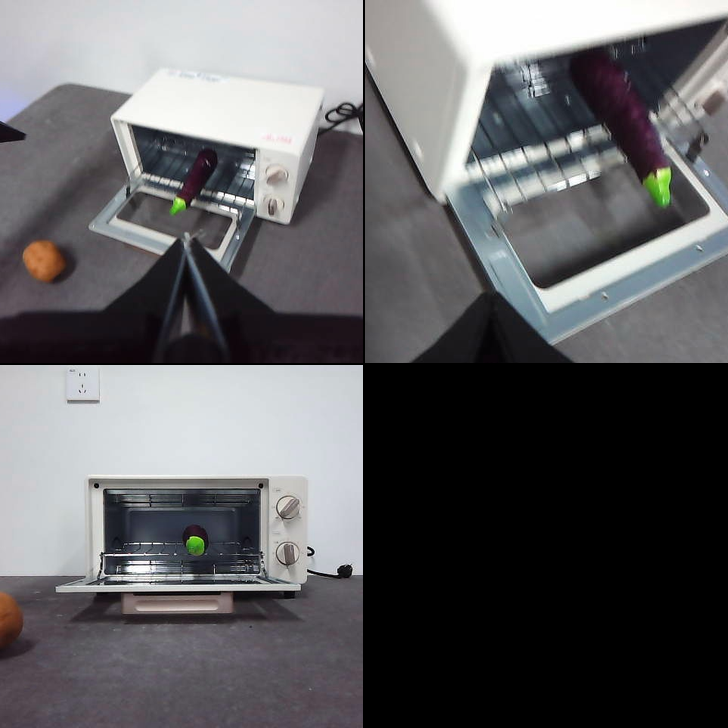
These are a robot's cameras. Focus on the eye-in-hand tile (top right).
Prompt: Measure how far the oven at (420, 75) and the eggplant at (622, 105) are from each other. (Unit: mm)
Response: 180 millimetres

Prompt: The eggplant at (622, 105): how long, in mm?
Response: 148 millimetres

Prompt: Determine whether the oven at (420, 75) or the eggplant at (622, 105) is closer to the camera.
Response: the oven

